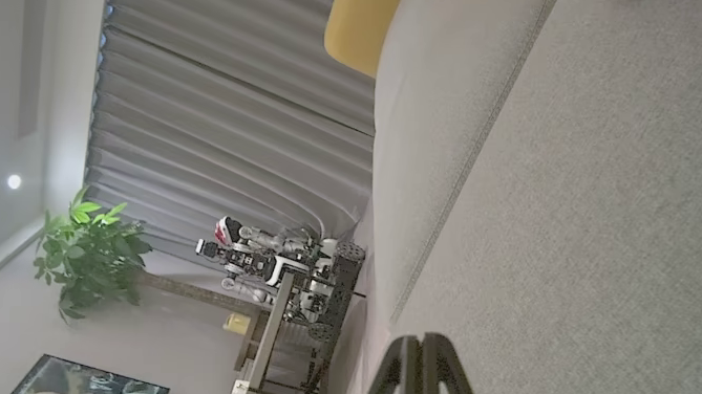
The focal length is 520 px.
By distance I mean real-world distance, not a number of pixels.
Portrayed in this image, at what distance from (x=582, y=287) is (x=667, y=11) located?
139mm

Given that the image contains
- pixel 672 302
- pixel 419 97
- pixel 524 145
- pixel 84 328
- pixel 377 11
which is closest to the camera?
pixel 672 302

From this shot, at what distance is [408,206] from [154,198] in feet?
13.094

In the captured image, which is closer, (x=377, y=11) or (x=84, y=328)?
(x=377, y=11)

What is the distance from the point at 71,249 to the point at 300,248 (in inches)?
58.81

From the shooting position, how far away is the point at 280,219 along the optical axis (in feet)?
14.587

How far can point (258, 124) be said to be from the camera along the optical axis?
415.5 cm

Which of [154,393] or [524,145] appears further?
[154,393]

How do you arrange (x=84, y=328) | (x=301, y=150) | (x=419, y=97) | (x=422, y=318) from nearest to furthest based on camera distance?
(x=422, y=318)
(x=419, y=97)
(x=84, y=328)
(x=301, y=150)

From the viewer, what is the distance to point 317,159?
423.4 centimetres

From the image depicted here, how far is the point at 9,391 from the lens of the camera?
2.876m

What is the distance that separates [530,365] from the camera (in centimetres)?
24.7

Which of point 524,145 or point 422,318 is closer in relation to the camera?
point 524,145

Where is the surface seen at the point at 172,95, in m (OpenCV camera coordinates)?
(-1.265, -0.697, 4.119)

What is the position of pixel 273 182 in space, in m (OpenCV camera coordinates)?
(-0.606, -0.094, 4.328)

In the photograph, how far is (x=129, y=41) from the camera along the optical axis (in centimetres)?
400.1

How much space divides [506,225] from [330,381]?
274.7cm

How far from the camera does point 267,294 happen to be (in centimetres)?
334.3

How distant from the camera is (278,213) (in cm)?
443.0

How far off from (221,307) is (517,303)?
3.823 metres

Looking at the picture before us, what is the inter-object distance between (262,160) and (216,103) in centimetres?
51.0

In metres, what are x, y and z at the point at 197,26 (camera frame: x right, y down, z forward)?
(-1.016, -1.119, 3.940)

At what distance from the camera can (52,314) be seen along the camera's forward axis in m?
3.496
